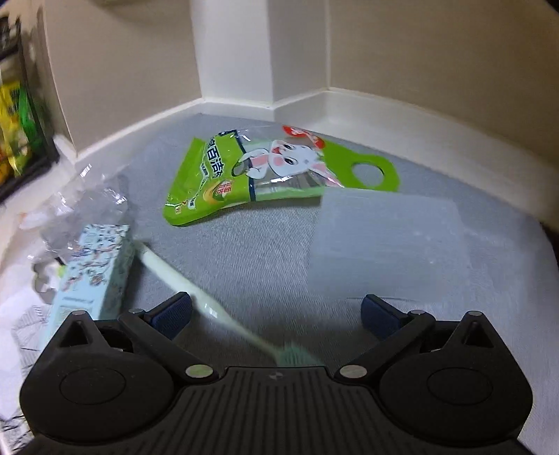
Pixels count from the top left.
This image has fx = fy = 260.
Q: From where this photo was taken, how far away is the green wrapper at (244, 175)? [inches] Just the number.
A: 8.1
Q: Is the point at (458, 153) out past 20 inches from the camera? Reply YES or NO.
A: NO
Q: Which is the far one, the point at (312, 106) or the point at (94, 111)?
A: point at (312, 106)
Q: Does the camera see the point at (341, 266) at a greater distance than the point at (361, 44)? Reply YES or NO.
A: NO
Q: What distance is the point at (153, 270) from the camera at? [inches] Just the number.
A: 6.5
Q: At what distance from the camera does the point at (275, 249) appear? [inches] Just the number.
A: 6.9
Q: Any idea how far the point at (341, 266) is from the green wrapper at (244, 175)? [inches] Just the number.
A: 4.1
